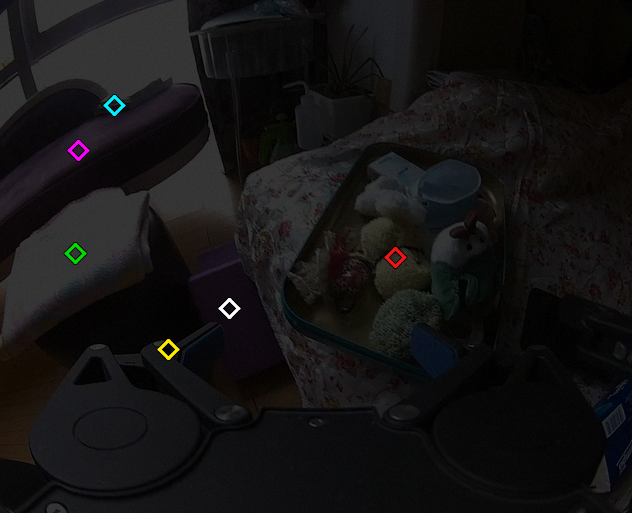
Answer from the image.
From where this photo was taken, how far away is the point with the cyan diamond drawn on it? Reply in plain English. The depth is 652 millimeters.
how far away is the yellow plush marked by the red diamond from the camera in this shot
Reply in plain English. 256 millimeters from the camera.
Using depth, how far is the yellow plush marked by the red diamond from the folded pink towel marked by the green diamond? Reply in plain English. Approximately 469 millimeters.
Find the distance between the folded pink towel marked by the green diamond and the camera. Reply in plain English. Depth: 354 millimeters.
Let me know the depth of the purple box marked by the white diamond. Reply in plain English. About 522 millimeters.
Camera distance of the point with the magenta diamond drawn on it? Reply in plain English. About 516 millimeters from the camera.
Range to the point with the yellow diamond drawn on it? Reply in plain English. Around 93 millimeters.
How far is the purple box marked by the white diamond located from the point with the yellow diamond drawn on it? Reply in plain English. Roughly 447 millimeters in a straight line.
